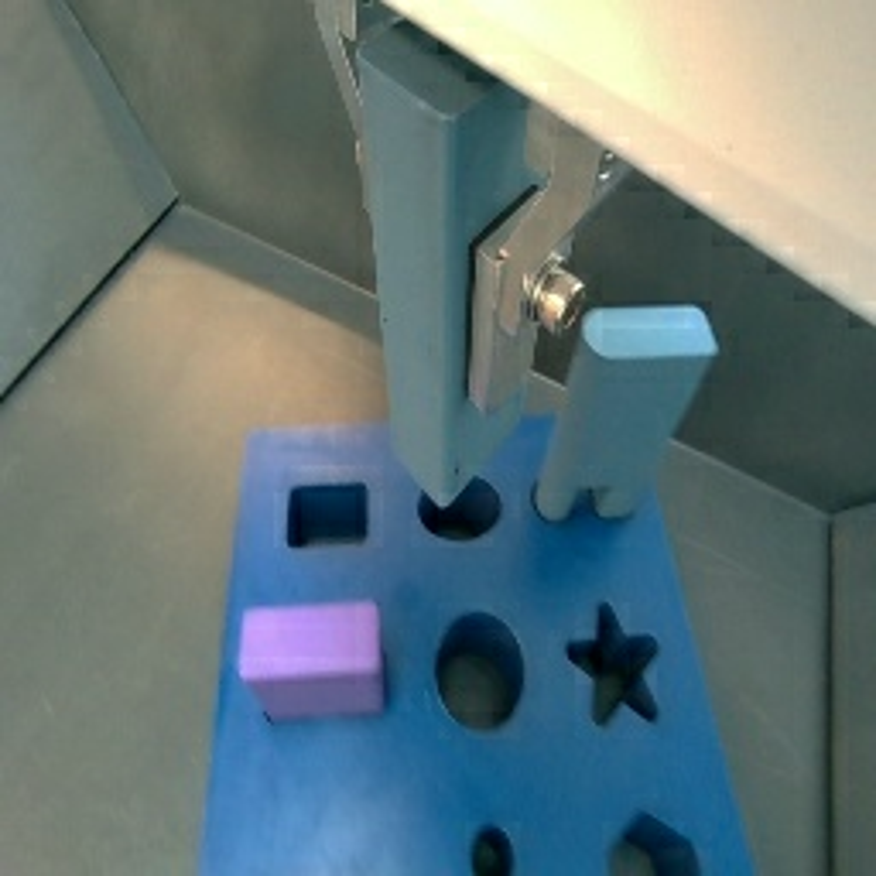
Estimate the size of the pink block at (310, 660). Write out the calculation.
Physical size ≈ 5.2 cm
Edges: (240, 666), (380, 656)
Size in the image = √((380 − 240)² + (666 − 656)²) = 140 px
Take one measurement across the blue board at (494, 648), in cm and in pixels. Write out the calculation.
Physical size ≈ 22.5 cm
Edges: (224, 648), (692, 648)
Size in the image = 692 − 224 = 468 px
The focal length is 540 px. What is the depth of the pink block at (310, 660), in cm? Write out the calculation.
Depth = focal length × physical size / size in the image = 540 × 5.2 / 140 = 20.1 cm
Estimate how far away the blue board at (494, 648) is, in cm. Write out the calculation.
Depth = focal length × physical size / size in the image = 540 × 22.5 / 468 = 26.0 cm
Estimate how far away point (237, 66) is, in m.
0.380
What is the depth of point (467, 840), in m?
0.220
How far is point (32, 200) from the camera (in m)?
0.385
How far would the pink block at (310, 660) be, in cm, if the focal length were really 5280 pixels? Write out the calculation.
Depth = focal length × physical size / size in the image = 5280 × 5.2 / 140 = 196.1 cm
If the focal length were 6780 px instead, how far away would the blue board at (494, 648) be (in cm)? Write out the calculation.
Depth = focal length × physical size / size in the image = 6780 × 22.5 / 468 = 326.0 cm
